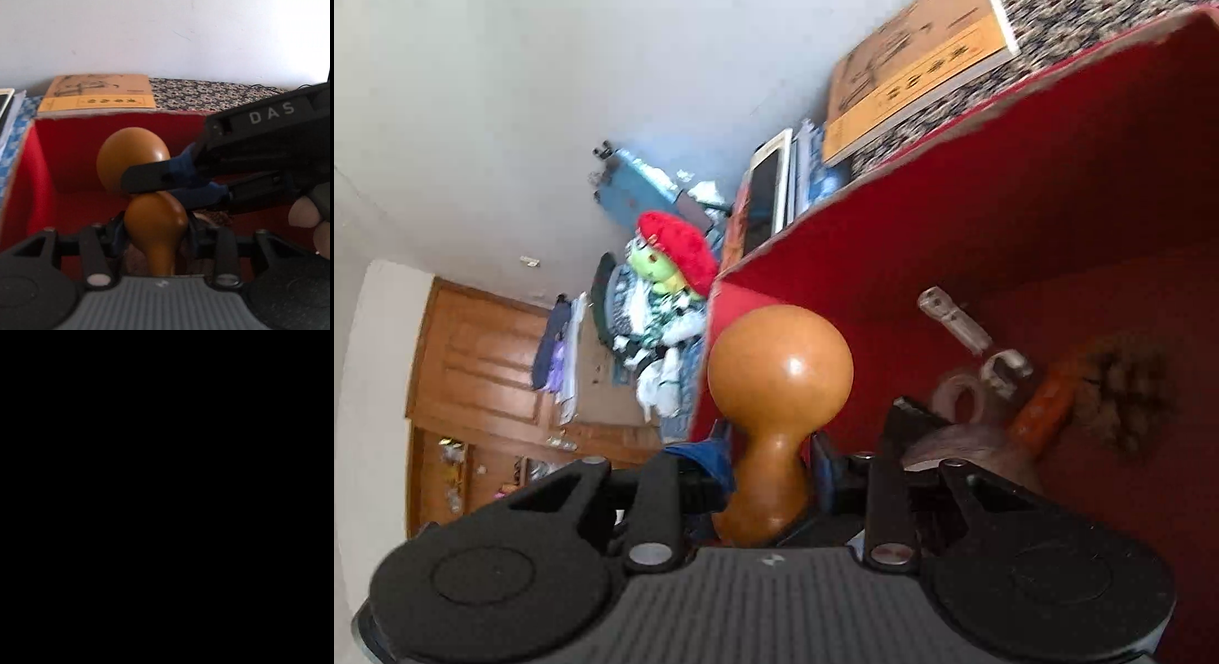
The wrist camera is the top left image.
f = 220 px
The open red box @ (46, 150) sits 0.221 m from the camera.
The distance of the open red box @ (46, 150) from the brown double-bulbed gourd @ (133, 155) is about 0.143 m.
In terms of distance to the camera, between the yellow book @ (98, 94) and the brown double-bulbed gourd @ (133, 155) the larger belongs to the yellow book.
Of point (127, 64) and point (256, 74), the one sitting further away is point (256, 74).
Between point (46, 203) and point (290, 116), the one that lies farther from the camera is point (46, 203).
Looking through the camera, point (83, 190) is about 0.283 m away.
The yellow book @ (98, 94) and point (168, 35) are 0.245 m apart.
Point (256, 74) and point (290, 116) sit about 0.671 m from each other.
